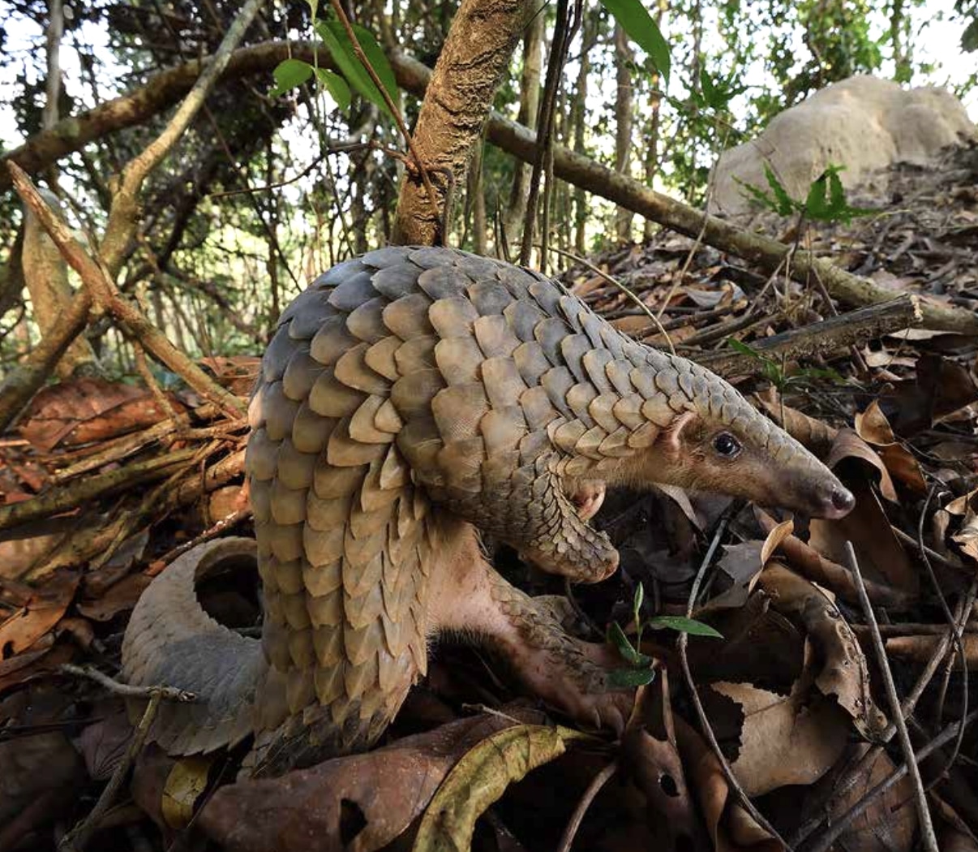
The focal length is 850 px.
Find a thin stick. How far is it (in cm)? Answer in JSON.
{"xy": [698, 703], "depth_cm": 56.3}
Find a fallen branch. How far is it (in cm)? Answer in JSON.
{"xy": [118, 301], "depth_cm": 87.0}
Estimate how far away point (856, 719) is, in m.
0.561
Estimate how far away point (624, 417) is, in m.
0.627
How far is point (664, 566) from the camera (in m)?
0.730
